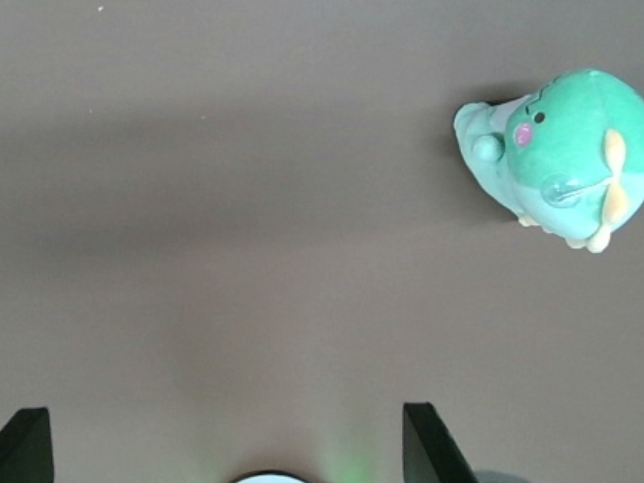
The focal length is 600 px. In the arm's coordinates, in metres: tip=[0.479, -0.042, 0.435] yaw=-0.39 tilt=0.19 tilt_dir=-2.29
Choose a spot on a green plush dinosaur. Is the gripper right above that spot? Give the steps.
Green plush dinosaur: pixel (564, 153)
Spot straight below the gripper: (278, 129)
Gap right in the picture: about 0.203 m
Gap up in the picture: about 0.013 m, after correcting for the viewing angle (in raw pixels, the point is below the landing spot)
Picture right, in the arm's axes = (cos(yaw), sin(yaw)) = (cos(-0.39), sin(-0.39)) = (0.925, -0.380)
Picture up, in the arm's axes = (-sin(yaw), cos(yaw)) = (0.380, 0.925)
Move = gap right * picture right + gap up * picture up = 0.203 * (0.925, -0.380) + 0.013 * (0.380, 0.925) = (0.193, -0.065) m
Goal = tip + move = (0.479, -0.042) + (0.193, -0.065) = (0.672, -0.107) m
Distance to move = sqrt(0.193^2 + (-0.065)^2) = 0.204 m
Lined up (within 0.02 m)? 0.204 >= 0.02, so no
